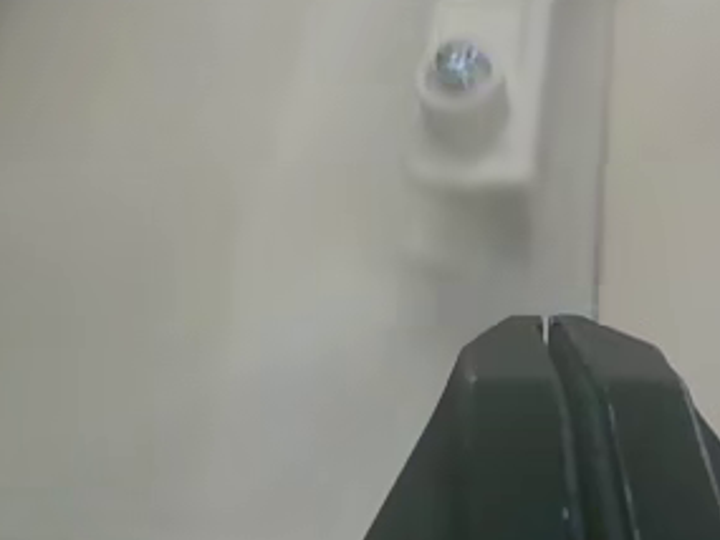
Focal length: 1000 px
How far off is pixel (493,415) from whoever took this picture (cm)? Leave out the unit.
7.2
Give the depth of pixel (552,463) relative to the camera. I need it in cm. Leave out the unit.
6.8
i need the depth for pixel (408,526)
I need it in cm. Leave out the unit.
6.9
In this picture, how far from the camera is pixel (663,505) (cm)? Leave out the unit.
6.2
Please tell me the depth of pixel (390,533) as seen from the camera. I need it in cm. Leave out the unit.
6.9
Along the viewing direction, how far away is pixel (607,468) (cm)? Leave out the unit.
6.5
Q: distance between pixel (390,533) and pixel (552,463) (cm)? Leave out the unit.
1.2
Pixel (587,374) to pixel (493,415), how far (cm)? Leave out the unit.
0.8
